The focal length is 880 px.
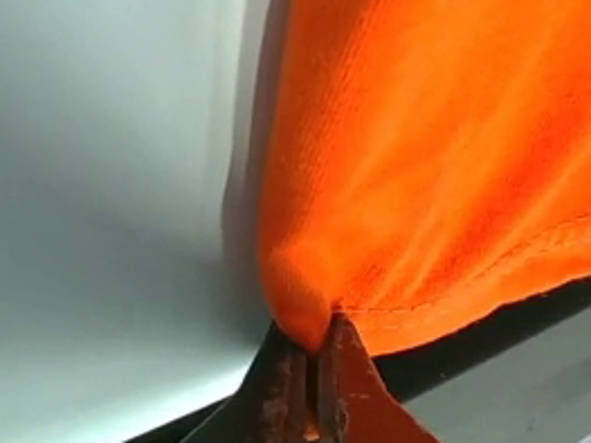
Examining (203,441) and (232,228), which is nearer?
(203,441)

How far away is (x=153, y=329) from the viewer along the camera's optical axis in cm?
12.5

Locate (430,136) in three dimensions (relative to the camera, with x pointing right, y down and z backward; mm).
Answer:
(21, -13, -133)

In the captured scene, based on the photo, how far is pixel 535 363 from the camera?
243mm

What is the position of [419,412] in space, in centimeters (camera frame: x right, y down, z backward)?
(3.0, 4.6, -21.1)

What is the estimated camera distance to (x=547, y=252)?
0.593 feet

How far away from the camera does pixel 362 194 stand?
0.129m

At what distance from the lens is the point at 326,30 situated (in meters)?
0.104

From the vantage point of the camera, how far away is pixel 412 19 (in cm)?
11.1

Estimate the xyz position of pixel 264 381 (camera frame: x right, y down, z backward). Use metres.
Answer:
(-0.004, 0.020, -0.113)

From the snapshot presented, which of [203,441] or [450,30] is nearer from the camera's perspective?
[203,441]

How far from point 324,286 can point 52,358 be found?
1.70 inches

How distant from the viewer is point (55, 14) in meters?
0.080

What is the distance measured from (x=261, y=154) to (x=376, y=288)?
43mm

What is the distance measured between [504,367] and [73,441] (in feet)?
0.430

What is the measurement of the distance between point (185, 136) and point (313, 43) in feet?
0.062

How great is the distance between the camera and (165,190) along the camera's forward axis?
106 mm

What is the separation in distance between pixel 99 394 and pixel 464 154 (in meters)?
0.069

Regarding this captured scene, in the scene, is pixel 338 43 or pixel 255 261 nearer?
pixel 338 43

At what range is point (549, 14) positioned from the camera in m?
0.138

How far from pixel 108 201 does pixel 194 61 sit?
2.0 cm
